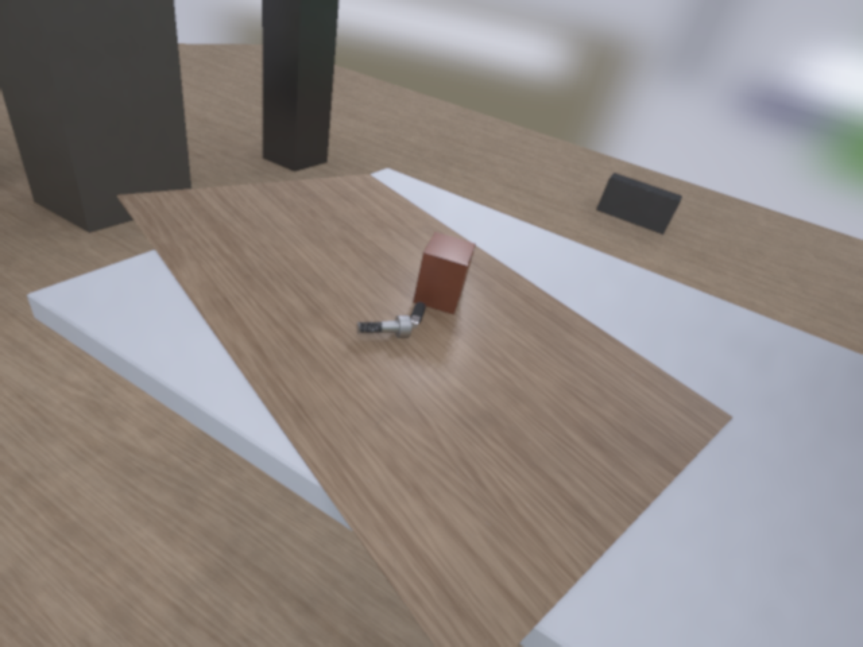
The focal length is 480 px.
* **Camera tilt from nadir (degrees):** 55°
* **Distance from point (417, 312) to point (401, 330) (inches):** 1.8 inches
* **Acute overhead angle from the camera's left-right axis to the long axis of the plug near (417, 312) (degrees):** 79°
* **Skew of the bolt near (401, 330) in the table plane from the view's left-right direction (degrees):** 17°
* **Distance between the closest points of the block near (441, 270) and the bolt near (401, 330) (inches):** 2.0 inches
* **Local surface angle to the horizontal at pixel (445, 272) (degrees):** 90°
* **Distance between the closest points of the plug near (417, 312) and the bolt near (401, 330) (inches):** 0.2 inches
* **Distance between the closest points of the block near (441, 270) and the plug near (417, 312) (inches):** 0.3 inches
